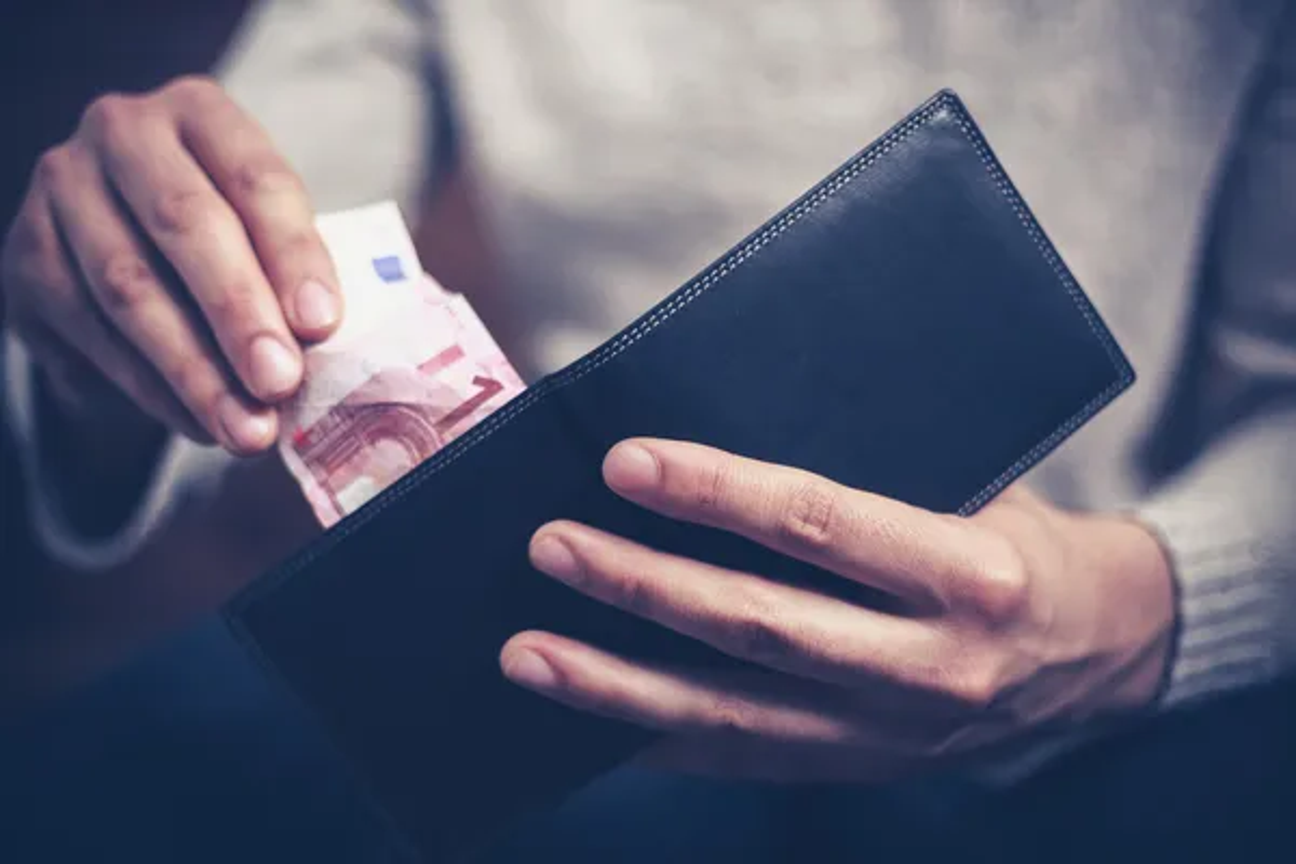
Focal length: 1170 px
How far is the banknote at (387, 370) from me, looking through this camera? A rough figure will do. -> 0.27 metres
